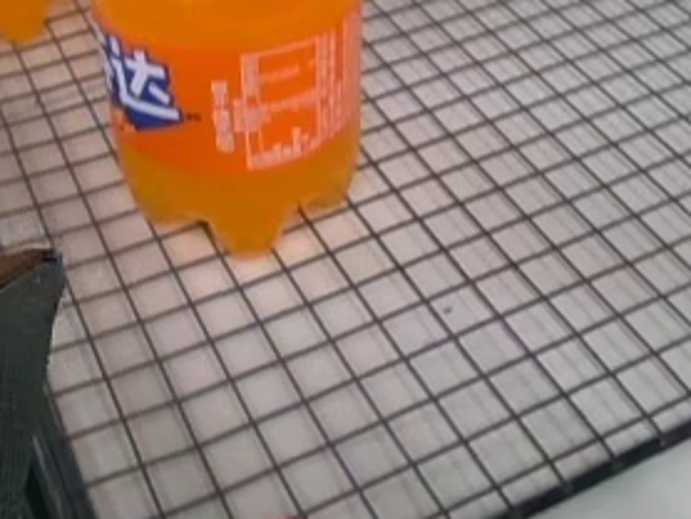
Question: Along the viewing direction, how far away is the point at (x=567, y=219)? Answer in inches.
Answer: Approximately 10.1 inches.

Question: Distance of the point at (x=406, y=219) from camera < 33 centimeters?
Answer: Yes.

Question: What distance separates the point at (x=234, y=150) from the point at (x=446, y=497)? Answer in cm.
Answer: Approximately 8.7 centimeters.

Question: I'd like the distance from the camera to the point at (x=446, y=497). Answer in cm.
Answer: Approximately 20.5 centimeters.

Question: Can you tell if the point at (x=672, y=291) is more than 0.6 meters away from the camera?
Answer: No.

